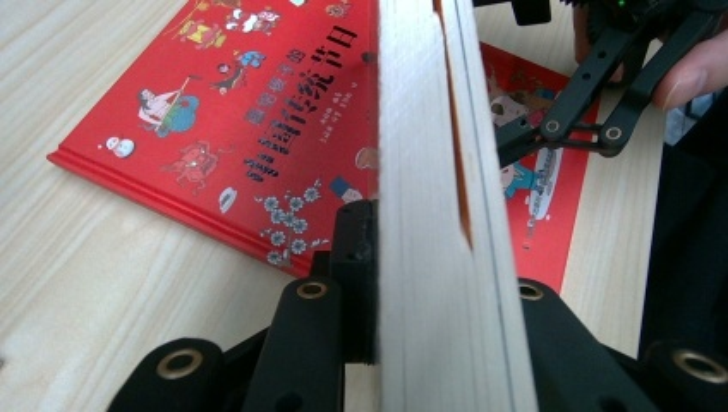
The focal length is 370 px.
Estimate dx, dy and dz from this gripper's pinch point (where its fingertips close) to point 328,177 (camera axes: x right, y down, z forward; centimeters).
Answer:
(-2.7, -2.2, 7.1)

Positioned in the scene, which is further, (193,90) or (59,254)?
(193,90)

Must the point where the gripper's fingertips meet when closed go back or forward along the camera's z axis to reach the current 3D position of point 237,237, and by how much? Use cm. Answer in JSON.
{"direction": "forward", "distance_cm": 5.6}

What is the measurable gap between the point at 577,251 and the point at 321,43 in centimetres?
18.1

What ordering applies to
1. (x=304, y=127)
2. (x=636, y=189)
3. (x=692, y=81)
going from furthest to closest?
(x=636, y=189) > (x=304, y=127) > (x=692, y=81)

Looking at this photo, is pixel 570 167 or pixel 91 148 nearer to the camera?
pixel 91 148

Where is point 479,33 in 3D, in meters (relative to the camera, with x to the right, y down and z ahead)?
(0.076, -0.113, 0.243)

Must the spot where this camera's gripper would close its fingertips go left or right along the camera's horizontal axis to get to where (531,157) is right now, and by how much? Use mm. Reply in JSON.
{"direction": "right", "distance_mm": 81}

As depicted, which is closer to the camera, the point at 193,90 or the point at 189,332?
the point at 189,332

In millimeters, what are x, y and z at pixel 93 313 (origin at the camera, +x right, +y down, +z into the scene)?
(-118, 47, 161)

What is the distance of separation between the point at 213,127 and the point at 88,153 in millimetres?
59

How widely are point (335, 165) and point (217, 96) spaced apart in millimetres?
73

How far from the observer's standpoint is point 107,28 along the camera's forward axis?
0.216 meters

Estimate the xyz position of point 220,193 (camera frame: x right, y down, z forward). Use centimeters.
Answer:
(-6.8, -0.6, 17.6)

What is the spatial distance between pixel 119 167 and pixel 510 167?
0.195m

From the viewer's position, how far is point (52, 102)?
0.641ft

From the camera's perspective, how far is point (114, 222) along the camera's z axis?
176 mm

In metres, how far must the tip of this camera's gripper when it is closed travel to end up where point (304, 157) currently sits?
0.089

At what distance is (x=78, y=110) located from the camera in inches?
7.68

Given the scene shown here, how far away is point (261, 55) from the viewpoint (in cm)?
20.6

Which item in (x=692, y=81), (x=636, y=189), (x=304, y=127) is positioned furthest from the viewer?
(x=636, y=189)

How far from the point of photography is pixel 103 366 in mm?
154

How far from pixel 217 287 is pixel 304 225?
4.9 cm

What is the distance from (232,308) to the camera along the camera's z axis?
0.551 ft

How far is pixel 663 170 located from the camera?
0.327m

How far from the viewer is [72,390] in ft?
0.492

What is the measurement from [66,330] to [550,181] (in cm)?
23.9
